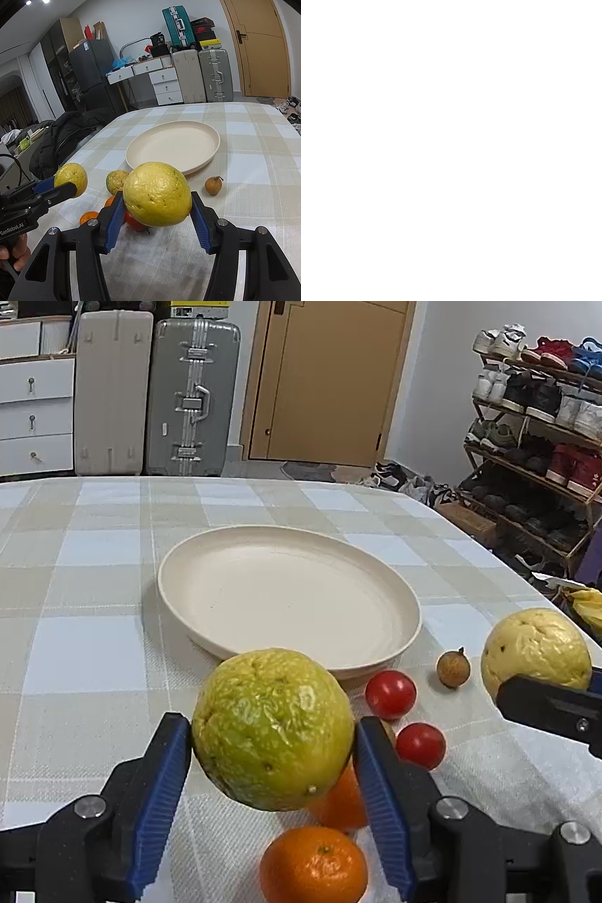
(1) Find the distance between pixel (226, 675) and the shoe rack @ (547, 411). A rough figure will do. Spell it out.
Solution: one hundred sixty-five centimetres
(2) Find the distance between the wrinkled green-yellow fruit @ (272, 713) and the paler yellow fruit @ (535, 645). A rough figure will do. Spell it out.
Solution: eleven centimetres
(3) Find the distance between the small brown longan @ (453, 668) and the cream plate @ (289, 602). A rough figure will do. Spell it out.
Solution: thirteen centimetres
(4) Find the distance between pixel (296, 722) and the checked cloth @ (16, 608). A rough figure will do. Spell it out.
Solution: twenty-six centimetres
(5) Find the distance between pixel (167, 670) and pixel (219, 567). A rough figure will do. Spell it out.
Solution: thirteen centimetres
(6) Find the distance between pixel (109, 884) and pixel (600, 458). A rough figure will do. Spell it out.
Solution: one hundred sixty-eight centimetres
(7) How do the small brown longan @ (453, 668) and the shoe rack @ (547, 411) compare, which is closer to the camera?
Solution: the small brown longan
